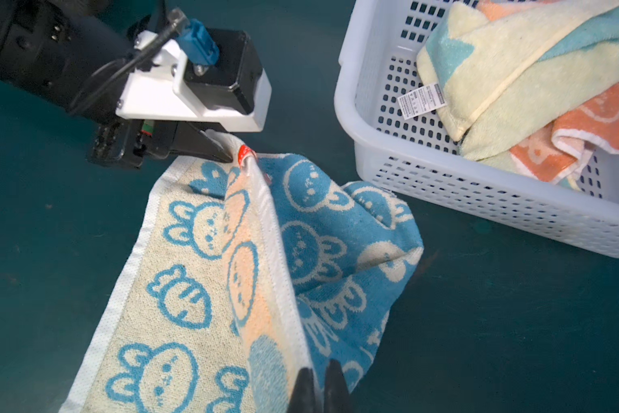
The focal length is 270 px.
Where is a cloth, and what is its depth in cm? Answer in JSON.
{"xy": [262, 280], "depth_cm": 13.4}
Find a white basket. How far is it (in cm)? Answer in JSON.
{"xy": [406, 159], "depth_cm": 17.8}
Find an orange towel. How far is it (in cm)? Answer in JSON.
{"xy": [614, 120], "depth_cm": 24.7}
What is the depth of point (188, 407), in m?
0.204
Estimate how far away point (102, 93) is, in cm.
16.8
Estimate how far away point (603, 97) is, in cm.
24.6
